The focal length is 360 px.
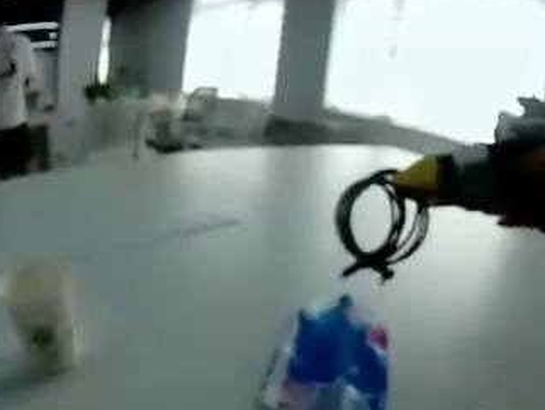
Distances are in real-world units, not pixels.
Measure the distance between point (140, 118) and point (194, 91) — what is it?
3.392 feet

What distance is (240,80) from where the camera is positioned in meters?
3.662

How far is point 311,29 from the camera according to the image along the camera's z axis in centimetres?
290.7

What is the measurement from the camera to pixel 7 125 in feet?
6.261

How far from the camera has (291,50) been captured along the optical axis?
309.2 centimetres

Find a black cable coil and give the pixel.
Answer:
(381, 222)

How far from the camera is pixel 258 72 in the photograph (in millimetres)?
3456

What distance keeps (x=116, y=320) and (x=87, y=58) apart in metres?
5.651

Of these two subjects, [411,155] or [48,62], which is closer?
[411,155]

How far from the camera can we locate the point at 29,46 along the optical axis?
192.6cm

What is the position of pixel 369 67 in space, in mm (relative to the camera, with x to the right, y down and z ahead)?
(723, -1078, 2567)

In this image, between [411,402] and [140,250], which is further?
[140,250]

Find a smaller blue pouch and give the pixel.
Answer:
(330, 364)

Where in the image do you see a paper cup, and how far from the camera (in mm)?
(39, 312), 224 mm

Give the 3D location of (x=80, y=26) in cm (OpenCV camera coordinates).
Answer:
(-285.1, -285.4, 446.0)

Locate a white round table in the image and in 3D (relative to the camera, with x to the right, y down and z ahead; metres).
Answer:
(194,296), at (-0.088, 0.101, 0.389)

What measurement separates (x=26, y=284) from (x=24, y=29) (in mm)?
6297

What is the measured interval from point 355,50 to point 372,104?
484 mm

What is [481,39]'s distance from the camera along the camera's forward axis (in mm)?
1907

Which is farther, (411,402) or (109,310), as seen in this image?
(109,310)

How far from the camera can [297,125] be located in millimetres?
2639
